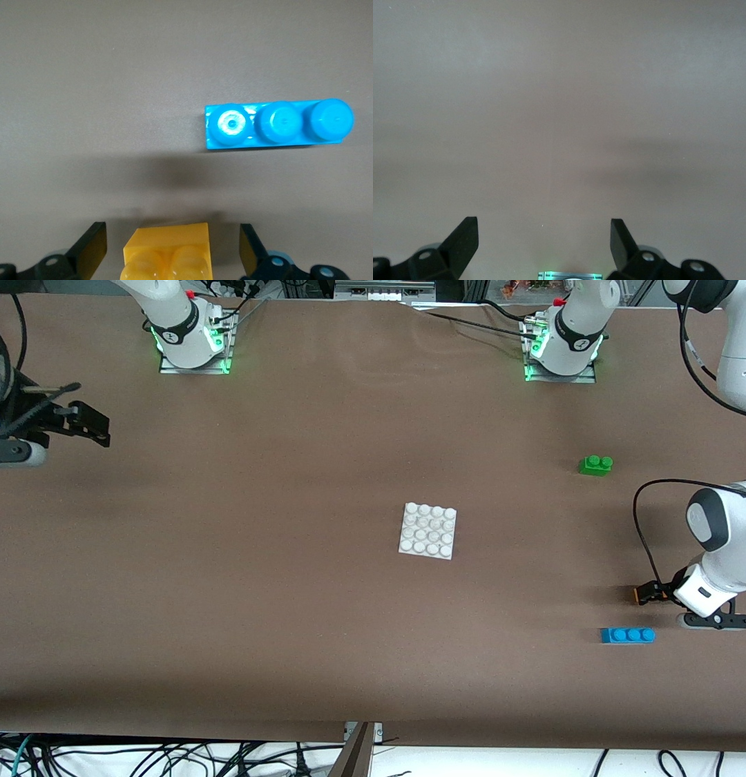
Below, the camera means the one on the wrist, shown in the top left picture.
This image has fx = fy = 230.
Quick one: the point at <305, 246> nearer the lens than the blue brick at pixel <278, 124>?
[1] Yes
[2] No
2
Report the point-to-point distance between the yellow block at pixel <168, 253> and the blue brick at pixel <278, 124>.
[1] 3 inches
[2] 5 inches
2
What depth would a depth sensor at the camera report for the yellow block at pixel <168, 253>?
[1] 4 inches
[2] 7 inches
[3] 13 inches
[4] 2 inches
2
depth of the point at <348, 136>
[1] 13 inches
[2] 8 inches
2
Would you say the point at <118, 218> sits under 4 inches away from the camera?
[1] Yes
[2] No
2
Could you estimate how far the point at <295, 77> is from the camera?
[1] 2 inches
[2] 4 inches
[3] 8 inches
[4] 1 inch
3
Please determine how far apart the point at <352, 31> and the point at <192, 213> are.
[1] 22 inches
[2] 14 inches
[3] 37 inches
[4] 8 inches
4
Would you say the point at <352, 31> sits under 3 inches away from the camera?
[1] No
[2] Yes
1
